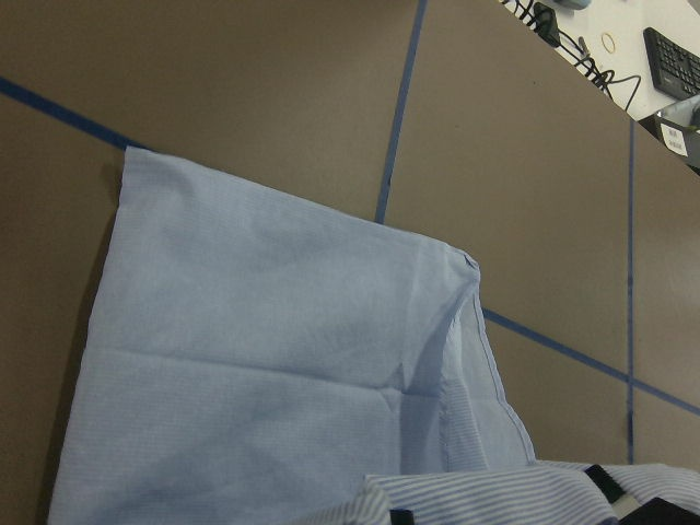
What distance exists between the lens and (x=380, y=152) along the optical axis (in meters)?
0.480

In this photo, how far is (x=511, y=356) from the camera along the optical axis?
1.694ft

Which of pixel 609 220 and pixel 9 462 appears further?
pixel 609 220

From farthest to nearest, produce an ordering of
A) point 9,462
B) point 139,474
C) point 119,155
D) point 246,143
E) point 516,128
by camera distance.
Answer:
point 516,128, point 246,143, point 119,155, point 139,474, point 9,462

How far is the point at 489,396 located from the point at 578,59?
0.714 meters

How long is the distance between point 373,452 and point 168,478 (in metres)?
0.154

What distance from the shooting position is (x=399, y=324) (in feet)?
1.424

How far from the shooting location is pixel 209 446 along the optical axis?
0.333 m

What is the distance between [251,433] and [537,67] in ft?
1.889

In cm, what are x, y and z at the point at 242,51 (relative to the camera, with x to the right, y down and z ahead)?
(-9.0, -17.7, 42.1)

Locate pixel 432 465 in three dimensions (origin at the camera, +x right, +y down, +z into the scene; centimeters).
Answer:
(6.9, 16.7, 42.6)

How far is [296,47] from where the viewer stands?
0.453 meters

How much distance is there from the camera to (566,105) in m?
0.676

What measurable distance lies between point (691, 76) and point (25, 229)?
53.19 inches

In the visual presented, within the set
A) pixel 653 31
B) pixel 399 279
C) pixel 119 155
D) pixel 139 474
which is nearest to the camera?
pixel 139 474

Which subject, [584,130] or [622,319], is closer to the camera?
[622,319]

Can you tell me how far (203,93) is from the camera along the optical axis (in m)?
0.394

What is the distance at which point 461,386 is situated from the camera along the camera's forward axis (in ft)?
1.480

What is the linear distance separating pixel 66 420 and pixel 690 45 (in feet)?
4.929

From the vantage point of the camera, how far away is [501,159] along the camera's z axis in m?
0.578

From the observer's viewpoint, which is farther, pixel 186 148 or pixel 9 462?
pixel 186 148

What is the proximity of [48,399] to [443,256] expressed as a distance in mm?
336

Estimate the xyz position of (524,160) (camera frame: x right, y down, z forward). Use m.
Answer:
(0.205, -0.124, 0.601)
